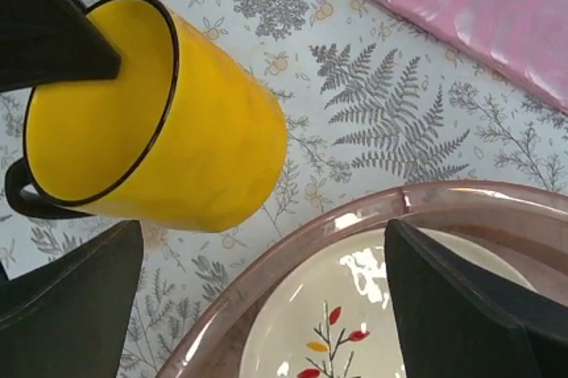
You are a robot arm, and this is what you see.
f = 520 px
Right or left — which way should the gripper go to back away from the yellow mug?
A. right
B. left
A
If the gripper moves 1 inch forward, will its fingertips undershoot the yellow mug?
A. No
B. Yes
B
